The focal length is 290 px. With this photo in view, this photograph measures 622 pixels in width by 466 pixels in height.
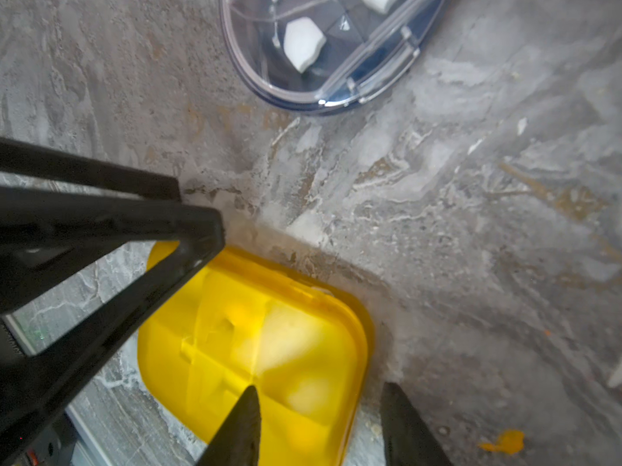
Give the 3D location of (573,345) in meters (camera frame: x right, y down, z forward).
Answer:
(0.072, 0.029, 0.076)

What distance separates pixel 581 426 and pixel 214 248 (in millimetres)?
124

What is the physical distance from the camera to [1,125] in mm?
230

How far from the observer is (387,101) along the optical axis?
96 mm

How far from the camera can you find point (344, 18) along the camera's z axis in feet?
0.278

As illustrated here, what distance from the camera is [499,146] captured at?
0.267 feet

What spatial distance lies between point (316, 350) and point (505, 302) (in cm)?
5.8

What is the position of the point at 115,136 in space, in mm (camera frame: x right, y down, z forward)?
(-105, -49, 165)

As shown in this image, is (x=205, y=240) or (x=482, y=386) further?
(x=205, y=240)

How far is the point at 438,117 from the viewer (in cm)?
8.8

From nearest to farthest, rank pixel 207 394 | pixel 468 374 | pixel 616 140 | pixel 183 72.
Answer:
pixel 616 140 < pixel 468 374 < pixel 207 394 < pixel 183 72

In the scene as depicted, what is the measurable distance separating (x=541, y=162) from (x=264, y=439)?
0.391ft

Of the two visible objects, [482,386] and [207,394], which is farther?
[207,394]

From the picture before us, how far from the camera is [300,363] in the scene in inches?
3.73

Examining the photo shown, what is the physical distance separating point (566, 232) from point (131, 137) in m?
0.189

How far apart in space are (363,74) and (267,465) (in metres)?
0.124

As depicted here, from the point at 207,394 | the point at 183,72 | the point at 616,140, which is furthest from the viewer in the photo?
the point at 183,72

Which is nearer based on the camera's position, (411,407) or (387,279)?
(411,407)

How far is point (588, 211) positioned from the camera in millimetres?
73

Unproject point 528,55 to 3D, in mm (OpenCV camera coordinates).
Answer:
(59, -45, 77)

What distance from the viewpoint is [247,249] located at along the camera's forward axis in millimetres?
128

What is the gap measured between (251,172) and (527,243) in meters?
0.100

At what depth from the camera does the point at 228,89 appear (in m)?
0.126
